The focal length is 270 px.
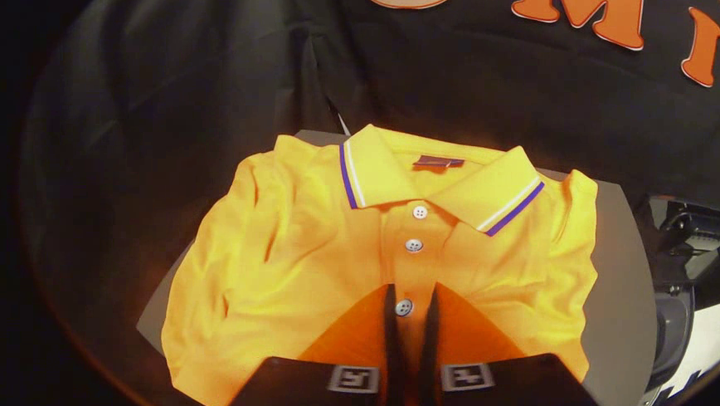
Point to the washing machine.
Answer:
(682, 270)

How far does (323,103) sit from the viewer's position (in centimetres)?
85.3

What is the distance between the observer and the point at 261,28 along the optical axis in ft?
1.886

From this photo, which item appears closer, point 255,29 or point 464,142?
point 255,29

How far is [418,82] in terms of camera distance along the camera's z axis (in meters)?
0.717

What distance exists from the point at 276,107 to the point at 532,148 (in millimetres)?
831

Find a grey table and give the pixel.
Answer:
[620, 294]

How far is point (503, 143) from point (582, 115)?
0.284 m

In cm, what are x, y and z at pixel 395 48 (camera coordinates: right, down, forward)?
(8.2, -51.5, 65.4)

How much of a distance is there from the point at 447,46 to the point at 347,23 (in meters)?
0.324

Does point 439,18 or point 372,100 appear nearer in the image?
point 439,18

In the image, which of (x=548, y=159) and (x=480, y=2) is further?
(x=548, y=159)

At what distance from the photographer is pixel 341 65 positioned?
771mm

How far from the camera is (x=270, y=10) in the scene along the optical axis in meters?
0.548

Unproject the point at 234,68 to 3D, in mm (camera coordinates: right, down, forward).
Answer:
(-380, -411, 598)

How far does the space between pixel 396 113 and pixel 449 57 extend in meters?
0.298

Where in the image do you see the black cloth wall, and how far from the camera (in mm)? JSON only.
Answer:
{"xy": [205, 62], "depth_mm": 519}

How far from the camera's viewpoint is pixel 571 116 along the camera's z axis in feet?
1.793

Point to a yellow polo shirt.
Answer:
(289, 253)

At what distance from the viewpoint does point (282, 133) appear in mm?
844

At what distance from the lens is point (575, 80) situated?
458 millimetres
